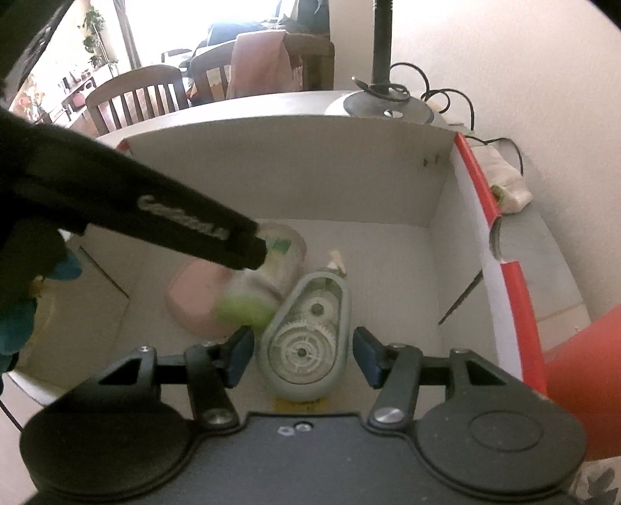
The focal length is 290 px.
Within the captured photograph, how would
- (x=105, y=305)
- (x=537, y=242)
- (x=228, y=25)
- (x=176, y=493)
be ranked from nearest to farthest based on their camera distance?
(x=176, y=493), (x=105, y=305), (x=537, y=242), (x=228, y=25)

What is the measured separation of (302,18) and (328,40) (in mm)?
1003

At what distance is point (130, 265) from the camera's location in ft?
0.734

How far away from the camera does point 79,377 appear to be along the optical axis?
0.154 metres

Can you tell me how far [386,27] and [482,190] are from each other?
0.291 metres

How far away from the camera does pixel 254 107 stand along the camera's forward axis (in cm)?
41.2

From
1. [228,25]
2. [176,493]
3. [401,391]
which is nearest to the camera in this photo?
[176,493]

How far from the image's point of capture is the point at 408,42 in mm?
553

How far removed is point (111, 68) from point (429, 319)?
4604 millimetres

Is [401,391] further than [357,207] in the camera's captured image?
No

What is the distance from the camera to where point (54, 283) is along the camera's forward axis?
0.137m

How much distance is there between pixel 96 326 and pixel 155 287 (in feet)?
0.220

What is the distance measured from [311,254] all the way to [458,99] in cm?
43.1

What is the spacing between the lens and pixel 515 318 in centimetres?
10.0

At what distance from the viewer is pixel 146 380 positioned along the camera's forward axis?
6.6 centimetres

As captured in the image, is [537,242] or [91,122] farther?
[91,122]

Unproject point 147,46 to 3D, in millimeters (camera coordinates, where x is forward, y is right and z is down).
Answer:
(2896, -2331, -3247)

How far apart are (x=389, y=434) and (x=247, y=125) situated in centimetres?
20.3

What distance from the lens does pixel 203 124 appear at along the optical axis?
19.0 centimetres

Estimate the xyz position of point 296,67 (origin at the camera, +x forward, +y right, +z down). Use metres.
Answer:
(0.741, -0.025, -0.610)

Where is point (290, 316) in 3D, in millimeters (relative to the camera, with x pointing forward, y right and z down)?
(165, -8, 28)

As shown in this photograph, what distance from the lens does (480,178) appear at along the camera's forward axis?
14.2 cm

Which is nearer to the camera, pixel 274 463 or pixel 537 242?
pixel 274 463
